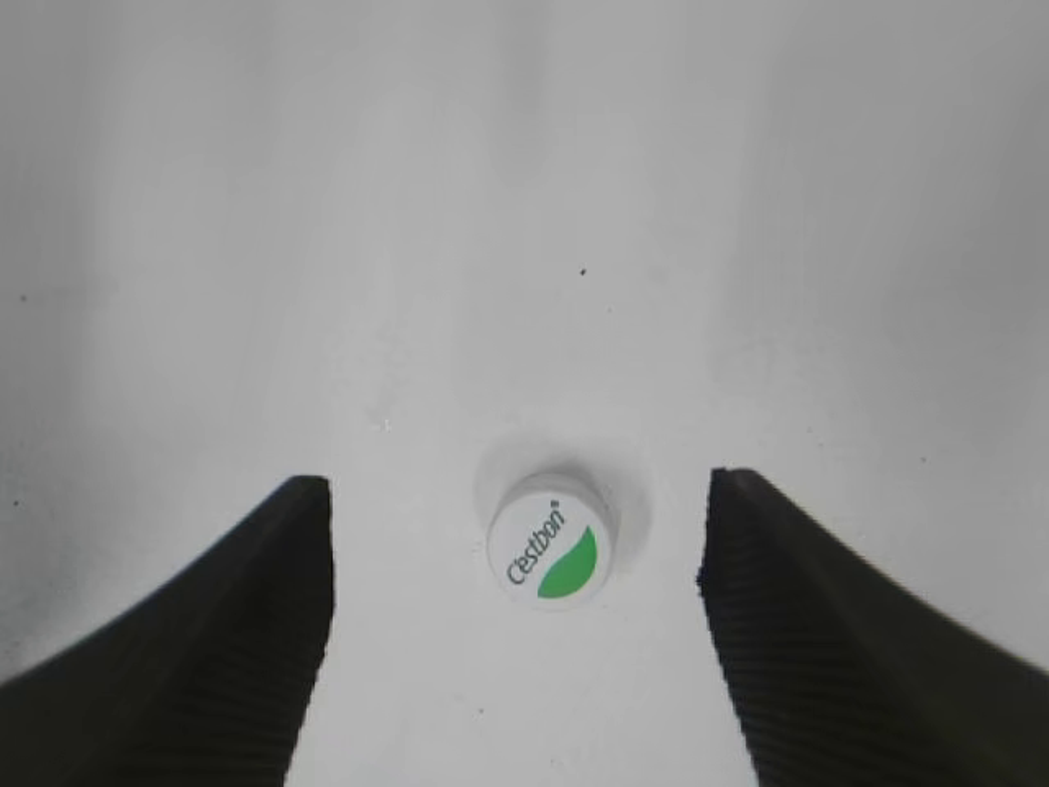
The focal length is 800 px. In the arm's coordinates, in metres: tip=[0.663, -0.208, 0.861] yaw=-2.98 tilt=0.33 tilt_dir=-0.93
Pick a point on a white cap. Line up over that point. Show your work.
White cap: pixel (551, 533)
Spot straight below the gripper: (572, 408)
Error right in the image ≈ -0.005 m
Error up in the image ≈ -0.034 m
Image right, in the arm's axes = (cos(yaw), sin(yaw)) = (cos(-2.98), sin(-2.98)) = (-0.987, -0.161)
Image up, in the arm's axes = (-sin(yaw), cos(yaw)) = (0.161, -0.987)
Move = error right × image right + error up × image up = -0.005 × (-0.987, -0.161) + (-0.034) × (0.161, -0.987) = (-0.001, 0.034) m
Goal = tip + move = (0.663, -0.208) + (-0.001, 0.034) = (0.662, -0.174) m
Distance to move = √((-0.001)² + 0.034²) = 0.034 m
Already lined up (within 0.02 m)? 0.034 ≥ 0.02, so no
